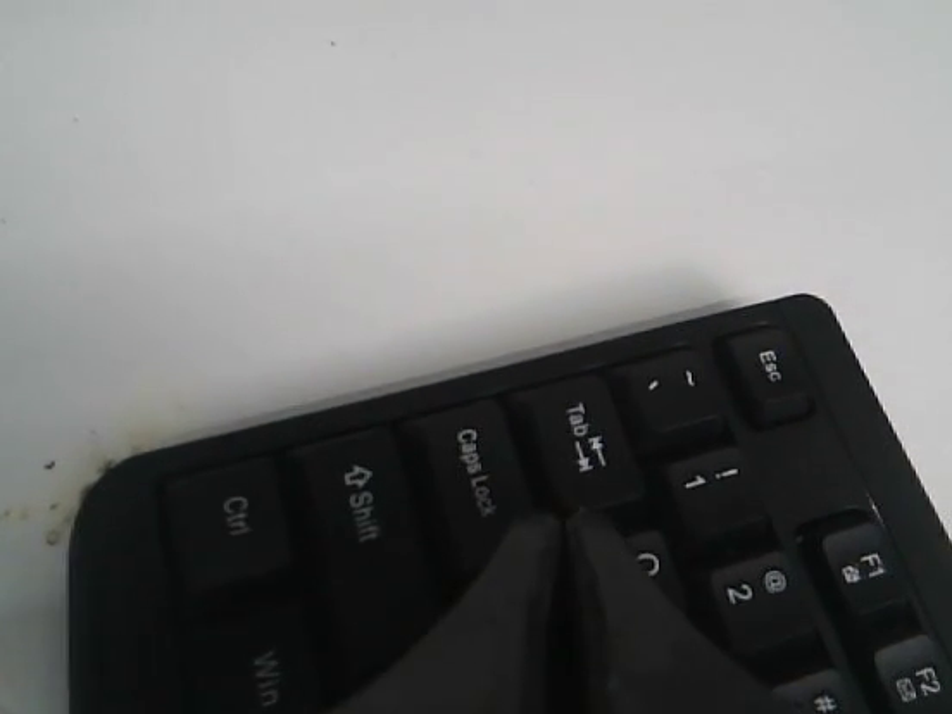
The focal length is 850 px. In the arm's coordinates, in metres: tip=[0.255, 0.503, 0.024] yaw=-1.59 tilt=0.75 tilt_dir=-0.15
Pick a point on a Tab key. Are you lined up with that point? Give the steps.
Tab key: at (582, 438)
Spot straight below the gripper: (531, 640)
Offset right in the image ≈ 0.005 m
Offset up in the image ≈ 0.031 m
Image right, in the arm's axes = (cos(yaw), sin(yaw)) = (cos(-1.59), sin(-1.59)) = (-0.019, -1.000)
Image up, in the arm's axes = (-sin(yaw), cos(yaw)) = (1.000, -0.019)
Move = offset right × image right + offset up × image up = 0.005 × (-0.019, -1.000) + 0.031 × (1.000, -0.019) = (0.031, -0.006) m
New position = tip + move = (0.255, 0.503) + (0.031, -0.006) = (0.286, 0.497) m
Length of the move = √(0.031² + (-0.006)²) = 0.032 m
Lined up (within 0.02 m)? 0.032 ≥ 0.02, so no
